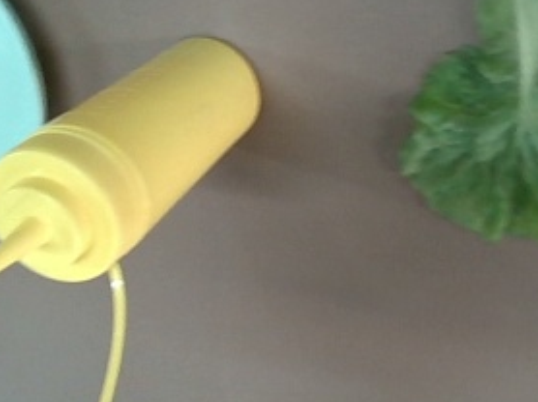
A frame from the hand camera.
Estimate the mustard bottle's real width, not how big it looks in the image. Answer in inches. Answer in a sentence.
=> Edge to edge, the mustard bottle spans 2.4 inches.
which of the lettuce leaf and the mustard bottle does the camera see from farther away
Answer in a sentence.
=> When the lettuce leaf and the mustard bottle are compared by camera distance, the farther is the lettuce leaf.
